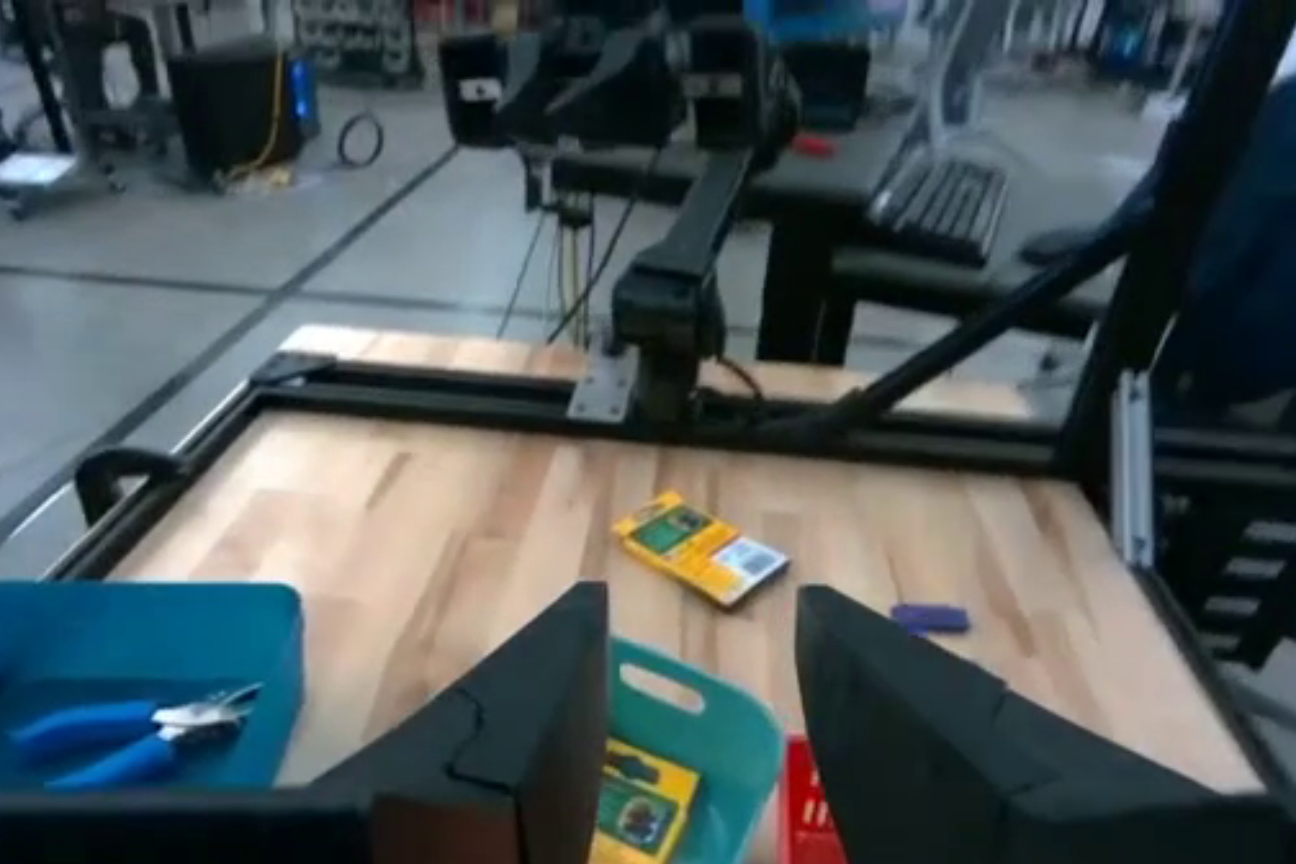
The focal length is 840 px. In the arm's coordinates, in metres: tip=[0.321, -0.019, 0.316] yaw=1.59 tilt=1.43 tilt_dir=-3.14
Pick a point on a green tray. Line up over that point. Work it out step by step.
Green tray: pixel (718, 741)
Spot straight below the gripper: below the picture
Error right in the picture ≈ 0.056 m
Error up in the picture ≈ 0.214 m
Picture right, in the arm's axes = (cos(yaw), sin(yaw)) = (cos(1.59), sin(1.59)) = (-0.019, 1.000)
Picture up, in the arm's axes = (-sin(yaw), cos(yaw)) = (-1.000, -0.019)
Move = error right * picture right + error up * picture up = 0.056 * (-0.019, 1.000) + 0.214 * (-1.000, -0.019) = (-0.215, 0.052) m
New position = tip + move = (0.321, -0.019) + (-0.215, 0.052) = (0.106, 0.033) m
Length of the move = sqrt((-0.215)^2 + 0.052^2) = 0.221 m
Lined up before the move (within 0.02 m)? 0.221 >= 0.02, so no
